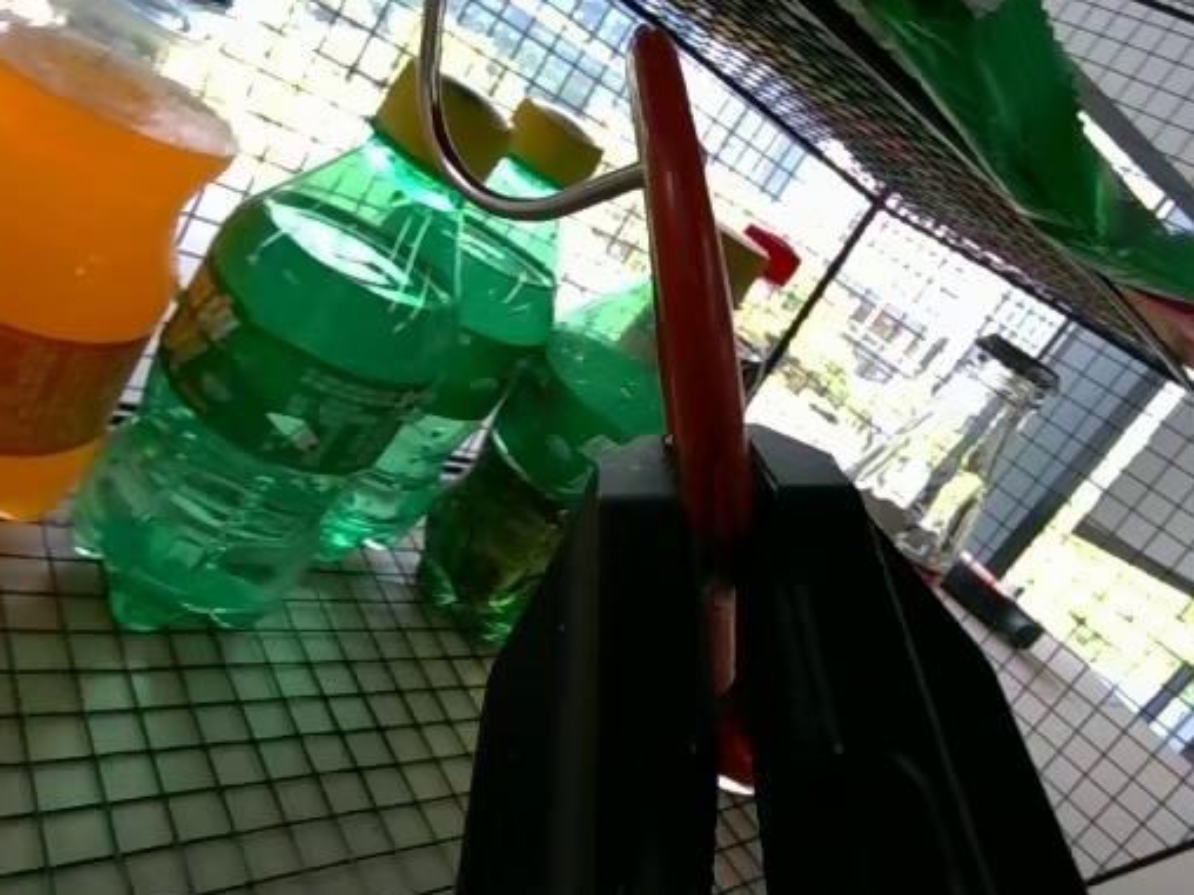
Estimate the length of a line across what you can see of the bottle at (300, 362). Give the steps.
Real span ≈ 5.7 cm
Opposite edges: (184, 298), (402, 419)
Apparent span = √((402 - 184)² + (419 - 298)²) = 249 px
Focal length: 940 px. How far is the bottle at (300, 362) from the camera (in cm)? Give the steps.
Depth = focal length · real span / apparent span = 940 · 5.7 / 249 = 21.5 cm
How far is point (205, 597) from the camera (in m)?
0.23
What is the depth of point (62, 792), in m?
0.19
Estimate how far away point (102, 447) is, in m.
0.23
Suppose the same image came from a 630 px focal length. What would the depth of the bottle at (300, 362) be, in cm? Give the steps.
Depth = focal length · real span / apparent span = 630 · 5.7 / 249 = 14.4 cm
